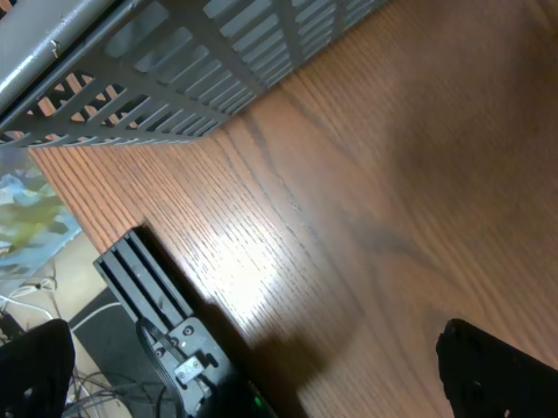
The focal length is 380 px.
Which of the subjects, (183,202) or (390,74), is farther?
(183,202)

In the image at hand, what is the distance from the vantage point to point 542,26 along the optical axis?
0.318 m

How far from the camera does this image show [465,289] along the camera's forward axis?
13.33 inches

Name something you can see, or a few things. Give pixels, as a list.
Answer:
- mesh basket (167, 70)

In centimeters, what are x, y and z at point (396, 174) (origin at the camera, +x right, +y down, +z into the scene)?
(10.3, -3.0, 34.2)

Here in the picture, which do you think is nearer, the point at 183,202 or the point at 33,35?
the point at 33,35

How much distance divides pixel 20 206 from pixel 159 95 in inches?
21.58

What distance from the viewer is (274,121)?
1.161 feet

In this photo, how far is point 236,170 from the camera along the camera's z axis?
14.25 inches

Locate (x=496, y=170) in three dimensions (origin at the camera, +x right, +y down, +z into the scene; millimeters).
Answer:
(182, -33, 330)

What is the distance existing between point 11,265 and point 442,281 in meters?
0.746

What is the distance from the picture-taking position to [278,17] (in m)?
0.193

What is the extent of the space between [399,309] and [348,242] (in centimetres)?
7.5

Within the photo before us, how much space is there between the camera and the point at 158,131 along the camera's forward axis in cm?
25.3

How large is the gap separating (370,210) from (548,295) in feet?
0.525

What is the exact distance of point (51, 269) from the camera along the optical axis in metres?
0.733

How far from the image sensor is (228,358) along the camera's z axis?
1.128 feet
